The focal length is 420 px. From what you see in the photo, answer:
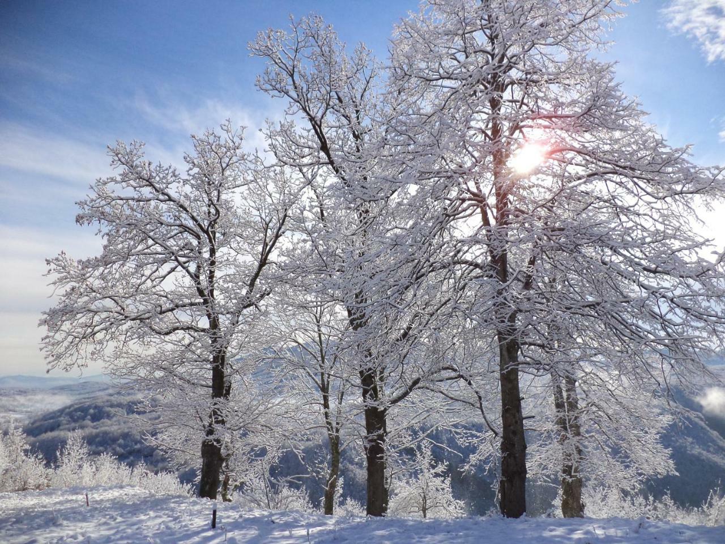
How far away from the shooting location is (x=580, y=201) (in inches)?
272

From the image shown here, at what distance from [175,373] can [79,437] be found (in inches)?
1641

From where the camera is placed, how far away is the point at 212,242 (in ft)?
38.1

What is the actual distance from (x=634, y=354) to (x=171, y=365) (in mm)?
10401

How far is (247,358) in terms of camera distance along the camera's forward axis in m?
11.0

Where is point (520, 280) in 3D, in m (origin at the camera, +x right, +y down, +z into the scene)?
(2.65, 0.15, 7.05)

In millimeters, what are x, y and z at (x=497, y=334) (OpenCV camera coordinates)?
(2084, 970, 6508)

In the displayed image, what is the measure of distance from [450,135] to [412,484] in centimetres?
2030

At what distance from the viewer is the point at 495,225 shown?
648 cm

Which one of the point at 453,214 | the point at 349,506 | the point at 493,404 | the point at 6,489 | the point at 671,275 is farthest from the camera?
the point at 349,506

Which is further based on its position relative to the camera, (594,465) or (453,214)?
(594,465)

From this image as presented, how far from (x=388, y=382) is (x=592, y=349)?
3.81 m

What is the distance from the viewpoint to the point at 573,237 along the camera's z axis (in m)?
5.96

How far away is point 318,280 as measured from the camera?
30.1 ft

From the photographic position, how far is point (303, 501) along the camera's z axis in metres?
25.4

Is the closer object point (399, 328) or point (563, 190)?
point (563, 190)

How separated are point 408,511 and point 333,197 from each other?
18243 millimetres

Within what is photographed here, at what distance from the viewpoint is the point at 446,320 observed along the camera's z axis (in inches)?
259

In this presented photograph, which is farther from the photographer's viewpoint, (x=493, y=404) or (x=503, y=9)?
(x=493, y=404)

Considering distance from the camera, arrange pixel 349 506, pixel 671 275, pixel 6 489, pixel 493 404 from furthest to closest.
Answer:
pixel 349 506, pixel 6 489, pixel 493 404, pixel 671 275

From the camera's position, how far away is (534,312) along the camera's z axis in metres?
6.52

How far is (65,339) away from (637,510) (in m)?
29.6

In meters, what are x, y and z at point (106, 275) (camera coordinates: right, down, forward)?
(-6.54, 0.08, 10.73)
